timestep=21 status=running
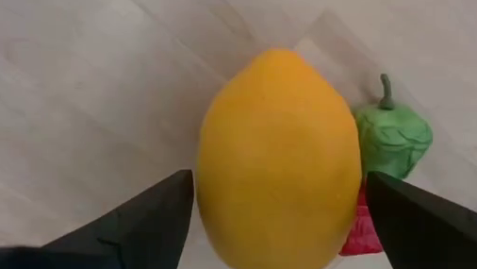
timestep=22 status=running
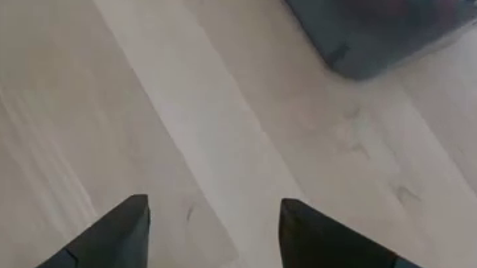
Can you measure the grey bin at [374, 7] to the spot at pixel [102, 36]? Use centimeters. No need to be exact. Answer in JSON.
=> {"value_cm": 13}
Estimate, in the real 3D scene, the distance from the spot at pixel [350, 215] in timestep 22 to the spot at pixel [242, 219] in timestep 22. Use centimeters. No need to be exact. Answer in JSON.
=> {"value_cm": 6}
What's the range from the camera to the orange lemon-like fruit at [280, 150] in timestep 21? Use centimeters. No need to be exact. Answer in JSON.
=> {"value_cm": 8}
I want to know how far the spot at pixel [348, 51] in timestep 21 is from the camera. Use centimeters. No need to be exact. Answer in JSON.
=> {"value_cm": 12}
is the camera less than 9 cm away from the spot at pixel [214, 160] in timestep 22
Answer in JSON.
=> {"value": false}
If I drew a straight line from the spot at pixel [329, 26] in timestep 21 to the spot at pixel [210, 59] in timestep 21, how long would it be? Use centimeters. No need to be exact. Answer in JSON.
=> {"value_cm": 5}
